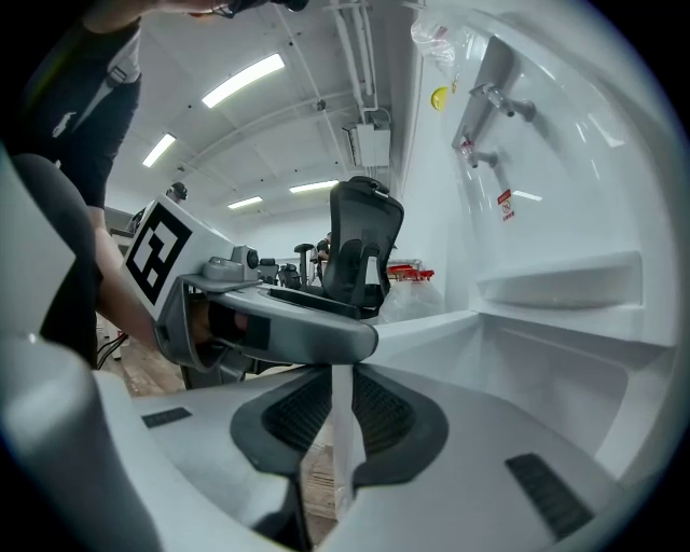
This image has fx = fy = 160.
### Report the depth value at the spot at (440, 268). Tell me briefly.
The distance from the camera to the spot at (440, 268) is 112.2 cm.

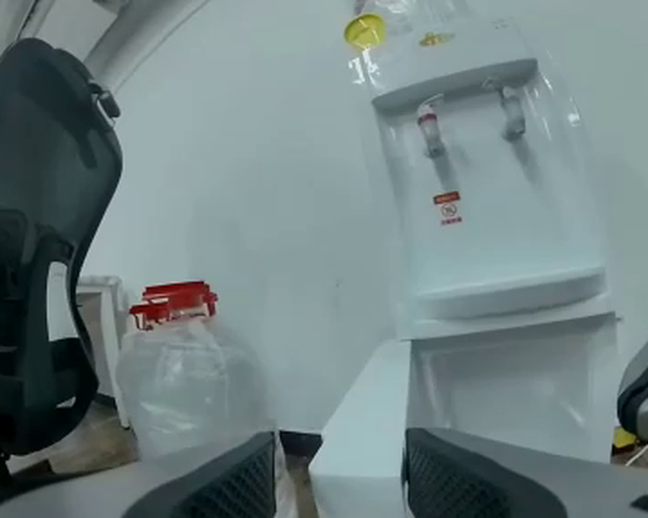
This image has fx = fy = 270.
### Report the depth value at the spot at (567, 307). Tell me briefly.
The distance from the camera to the spot at (567, 307) is 24.2 cm.

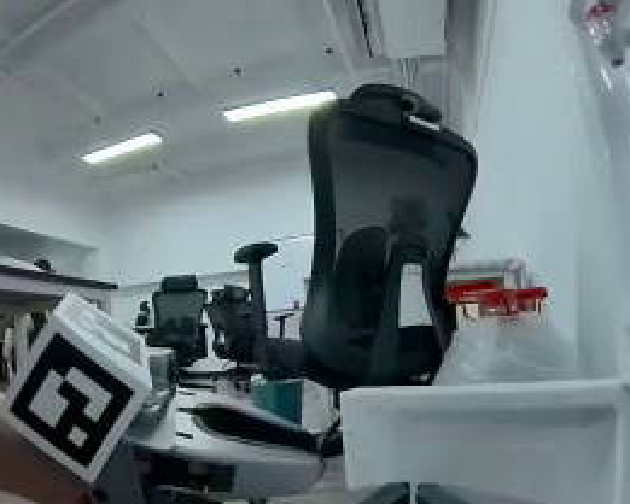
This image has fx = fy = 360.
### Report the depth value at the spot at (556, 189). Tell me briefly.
The distance from the camera to the spot at (556, 189) is 107.5 cm.

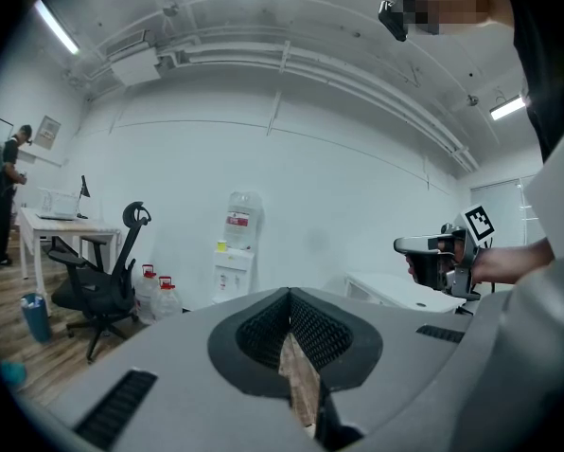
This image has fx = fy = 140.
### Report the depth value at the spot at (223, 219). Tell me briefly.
The distance from the camera to the spot at (223, 219) is 130.9 cm.

